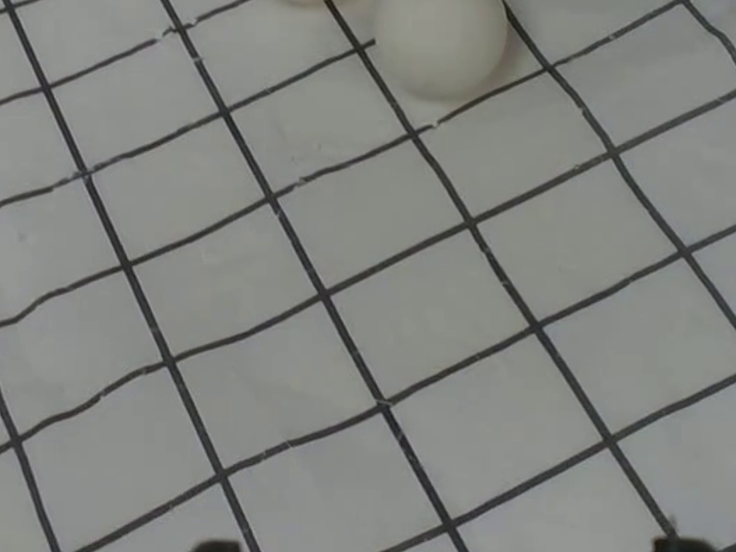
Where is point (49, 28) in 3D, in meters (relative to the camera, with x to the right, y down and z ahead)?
(-0.108, -0.084, 0.436)

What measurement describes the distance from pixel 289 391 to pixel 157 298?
53 millimetres

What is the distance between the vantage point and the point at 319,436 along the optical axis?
1.132 ft

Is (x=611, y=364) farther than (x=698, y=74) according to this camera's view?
No

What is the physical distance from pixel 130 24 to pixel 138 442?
6.07 inches

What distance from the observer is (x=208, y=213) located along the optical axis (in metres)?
0.388

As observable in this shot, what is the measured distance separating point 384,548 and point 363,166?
0.398ft

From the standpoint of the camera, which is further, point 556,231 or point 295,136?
point 295,136

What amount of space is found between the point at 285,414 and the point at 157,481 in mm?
39

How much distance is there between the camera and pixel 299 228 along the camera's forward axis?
1.247 ft

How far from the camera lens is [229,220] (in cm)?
38.6

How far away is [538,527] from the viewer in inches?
12.74

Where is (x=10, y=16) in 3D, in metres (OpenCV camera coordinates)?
(-0.122, -0.089, 0.441)

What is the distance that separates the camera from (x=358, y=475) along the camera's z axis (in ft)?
1.109

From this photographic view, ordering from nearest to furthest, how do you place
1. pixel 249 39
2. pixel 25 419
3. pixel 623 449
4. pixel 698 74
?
pixel 623 449, pixel 25 419, pixel 698 74, pixel 249 39

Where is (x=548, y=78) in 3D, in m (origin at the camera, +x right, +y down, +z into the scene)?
(0.056, -0.062, 0.395)

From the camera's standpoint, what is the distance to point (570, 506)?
0.325 m

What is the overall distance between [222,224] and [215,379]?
5.2 cm

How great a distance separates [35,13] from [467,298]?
0.189 metres

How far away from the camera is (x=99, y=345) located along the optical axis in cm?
37.0

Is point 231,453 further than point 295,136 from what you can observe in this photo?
No

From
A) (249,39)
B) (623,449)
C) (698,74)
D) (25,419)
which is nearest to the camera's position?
(623,449)

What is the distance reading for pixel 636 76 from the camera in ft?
1.280
